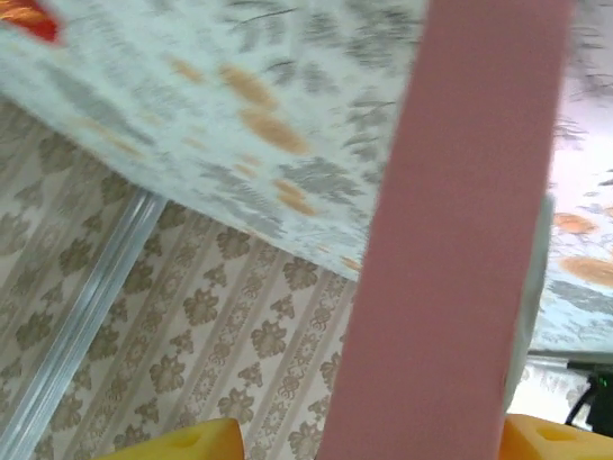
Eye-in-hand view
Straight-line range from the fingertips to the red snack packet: 19 cm.
